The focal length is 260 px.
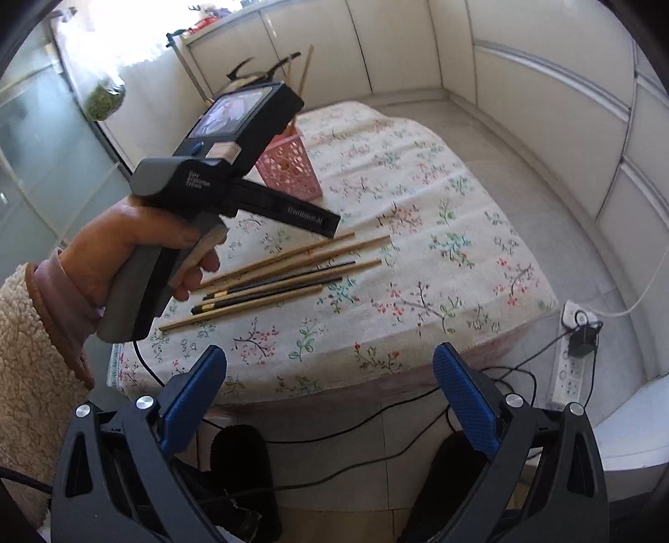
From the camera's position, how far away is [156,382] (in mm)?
258

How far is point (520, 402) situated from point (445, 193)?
29.7 cm

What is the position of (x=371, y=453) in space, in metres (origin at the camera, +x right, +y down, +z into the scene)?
(0.073, 0.314, 0.372)

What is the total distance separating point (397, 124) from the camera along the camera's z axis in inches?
18.02

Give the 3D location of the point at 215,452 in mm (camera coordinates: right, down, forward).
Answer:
(-218, 335, 370)

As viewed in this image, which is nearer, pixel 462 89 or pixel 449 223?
pixel 449 223

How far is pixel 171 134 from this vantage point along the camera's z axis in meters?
0.731

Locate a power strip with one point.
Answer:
(573,359)

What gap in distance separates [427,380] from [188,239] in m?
0.359

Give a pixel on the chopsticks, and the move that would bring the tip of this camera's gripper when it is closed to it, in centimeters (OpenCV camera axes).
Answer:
[286, 282], offset (-5.0, -2.9, 15.5)

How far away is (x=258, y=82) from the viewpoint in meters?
0.822

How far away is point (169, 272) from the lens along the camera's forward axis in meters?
0.149

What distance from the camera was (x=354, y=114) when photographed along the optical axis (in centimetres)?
51.9

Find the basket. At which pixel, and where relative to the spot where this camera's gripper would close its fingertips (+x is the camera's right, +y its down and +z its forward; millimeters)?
(289, 167), offset (-56, -182, 191)

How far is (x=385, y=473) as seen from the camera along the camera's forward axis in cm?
34.3

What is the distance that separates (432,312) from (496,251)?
0.106 meters

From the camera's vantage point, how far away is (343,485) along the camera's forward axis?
34.6 cm

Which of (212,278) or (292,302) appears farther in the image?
(212,278)

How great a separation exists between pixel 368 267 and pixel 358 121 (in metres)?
0.386

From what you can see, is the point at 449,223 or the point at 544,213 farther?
the point at 544,213
